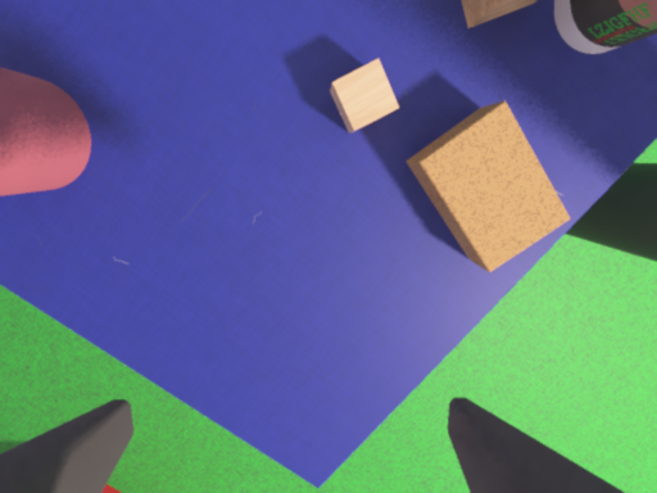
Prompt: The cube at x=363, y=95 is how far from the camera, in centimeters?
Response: 21 cm.

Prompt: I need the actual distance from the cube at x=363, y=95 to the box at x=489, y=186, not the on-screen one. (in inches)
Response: 4 in.

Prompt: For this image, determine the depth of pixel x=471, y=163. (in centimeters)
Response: 22 cm.

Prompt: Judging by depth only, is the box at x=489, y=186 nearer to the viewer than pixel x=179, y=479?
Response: Yes.

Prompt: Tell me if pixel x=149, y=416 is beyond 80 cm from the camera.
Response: Yes.

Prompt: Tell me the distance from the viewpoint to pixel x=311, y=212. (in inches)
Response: 10 in.

